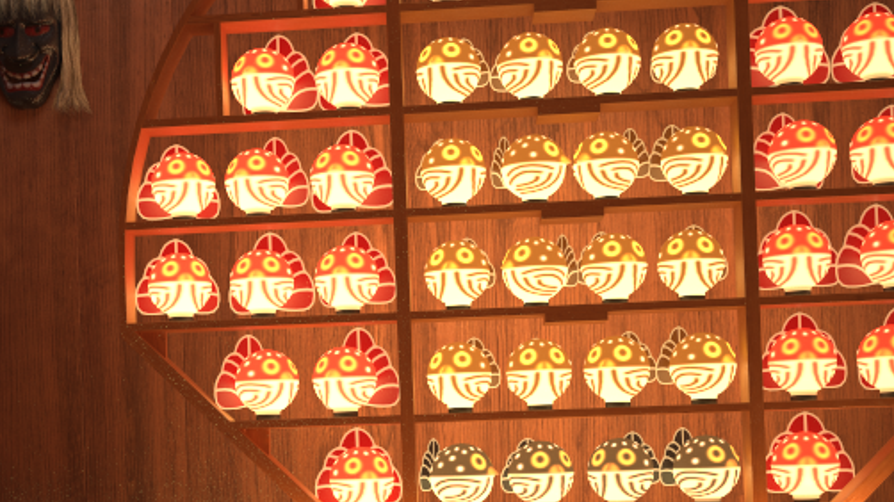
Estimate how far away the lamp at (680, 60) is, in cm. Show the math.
Endpoints: (651, 56), (719, 56)
Actual span ≈ 14.5 cm
Span in pixels = 719 − 651 = 68 px
Focal length ≈ 1570 px
Distance = focal length × actual span / span in pixels = 1570 × 14.5 / 68 = 334.8 cm
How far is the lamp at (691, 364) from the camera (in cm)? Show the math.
Endpoints: (663, 343), (730, 383)
Actual span ≈ 16.5 cm
Span in pixels = √((730 − 663)² + (383 − 343)²) = 78 px
Distance = focal length × actual span / span in pixels = 1570 × 16.5 / 78 = 332.1 cm
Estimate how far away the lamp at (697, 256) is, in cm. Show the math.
Endpoints: (666, 286), (715, 240)
Actual span ≈ 14.3 cm
Span in pixels = √((715 − 666)² + (286 − 240)²) = 67 px
Distance = focal length × actual span / span in pixels = 1570 × 14.3 / 67 = 335.1 cm
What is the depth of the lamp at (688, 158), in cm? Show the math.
Endpoints: (648, 158), (728, 158)
Actual span ≈ 17.2 cm
Span in pixels = 728 − 648 = 80 px
Distance = focal length × actual span / span in pixels = 1570 × 17.2 / 80 = 337.6 cm
